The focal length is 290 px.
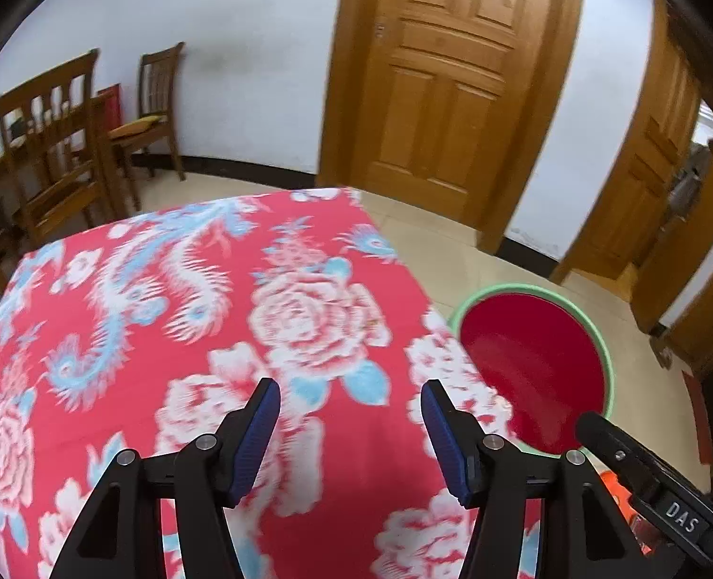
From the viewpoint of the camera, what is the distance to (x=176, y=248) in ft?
0.930

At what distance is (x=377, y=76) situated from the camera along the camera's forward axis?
1171 millimetres

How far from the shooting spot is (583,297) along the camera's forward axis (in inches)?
50.97

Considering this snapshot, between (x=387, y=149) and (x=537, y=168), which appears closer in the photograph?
(x=537, y=168)

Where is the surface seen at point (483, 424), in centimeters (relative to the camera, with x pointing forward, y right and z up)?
(19.3, 9.9, -10.2)

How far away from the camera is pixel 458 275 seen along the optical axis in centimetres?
122.1

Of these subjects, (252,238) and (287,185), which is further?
(287,185)

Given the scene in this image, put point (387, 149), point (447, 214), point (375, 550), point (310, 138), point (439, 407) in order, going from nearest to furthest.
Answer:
point (439, 407)
point (375, 550)
point (310, 138)
point (387, 149)
point (447, 214)

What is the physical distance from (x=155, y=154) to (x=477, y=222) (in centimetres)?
215.9

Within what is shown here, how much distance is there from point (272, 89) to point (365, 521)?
1.584m

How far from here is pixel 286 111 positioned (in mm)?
1232

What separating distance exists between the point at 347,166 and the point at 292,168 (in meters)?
0.294

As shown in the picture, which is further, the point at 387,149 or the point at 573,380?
the point at 387,149

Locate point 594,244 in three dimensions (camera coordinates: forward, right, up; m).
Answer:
(1.338, 1.455, 0.306)

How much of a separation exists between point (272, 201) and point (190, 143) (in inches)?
64.96

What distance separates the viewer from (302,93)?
114.6 centimetres

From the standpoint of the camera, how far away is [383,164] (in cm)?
148.6

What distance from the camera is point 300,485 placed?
0.148 m

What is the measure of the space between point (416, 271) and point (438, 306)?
19.5cm

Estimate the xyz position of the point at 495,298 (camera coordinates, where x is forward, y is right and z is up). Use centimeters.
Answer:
(35.7, 18.4, -1.0)

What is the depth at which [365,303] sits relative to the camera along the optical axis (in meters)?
0.266

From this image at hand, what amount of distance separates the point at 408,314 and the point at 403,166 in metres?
1.395

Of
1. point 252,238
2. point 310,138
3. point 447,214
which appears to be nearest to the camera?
point 252,238
